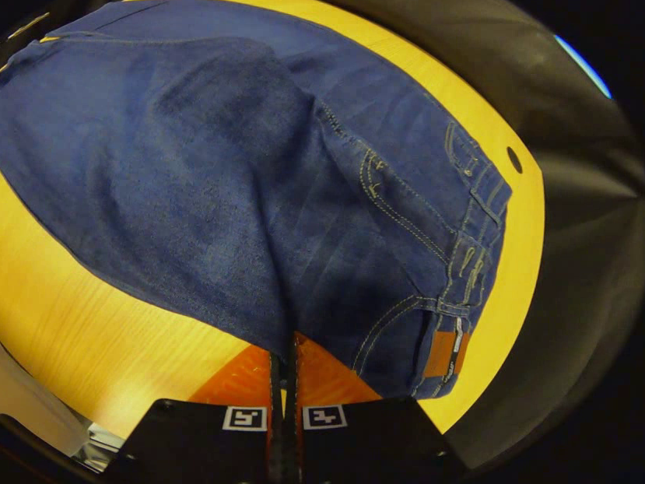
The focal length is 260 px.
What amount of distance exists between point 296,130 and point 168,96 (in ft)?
0.32

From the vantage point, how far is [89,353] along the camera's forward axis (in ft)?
0.32

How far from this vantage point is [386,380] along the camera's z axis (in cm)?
16.2

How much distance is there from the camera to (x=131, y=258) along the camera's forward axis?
11.4cm

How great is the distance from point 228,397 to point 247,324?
6.2 centimetres

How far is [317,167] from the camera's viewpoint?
16.5 centimetres

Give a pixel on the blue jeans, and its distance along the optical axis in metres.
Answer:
(204, 183), 0.130 metres

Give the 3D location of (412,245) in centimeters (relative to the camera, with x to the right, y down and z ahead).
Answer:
(7.1, 0.3, 18.7)

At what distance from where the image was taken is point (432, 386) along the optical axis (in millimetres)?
175

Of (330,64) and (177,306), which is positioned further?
(330,64)

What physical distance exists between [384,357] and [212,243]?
0.495 ft

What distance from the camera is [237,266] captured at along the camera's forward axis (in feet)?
0.44

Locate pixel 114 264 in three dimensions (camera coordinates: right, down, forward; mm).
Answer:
(-122, 16, 110)

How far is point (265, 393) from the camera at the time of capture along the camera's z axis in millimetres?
79

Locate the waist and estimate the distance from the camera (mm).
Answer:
[476,237], 217 mm

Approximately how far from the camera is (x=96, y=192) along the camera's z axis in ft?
0.35

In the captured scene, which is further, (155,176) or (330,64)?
(330,64)

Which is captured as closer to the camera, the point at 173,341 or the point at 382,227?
the point at 173,341

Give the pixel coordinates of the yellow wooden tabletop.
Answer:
(40, 315)

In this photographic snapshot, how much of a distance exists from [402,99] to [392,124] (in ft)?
0.17
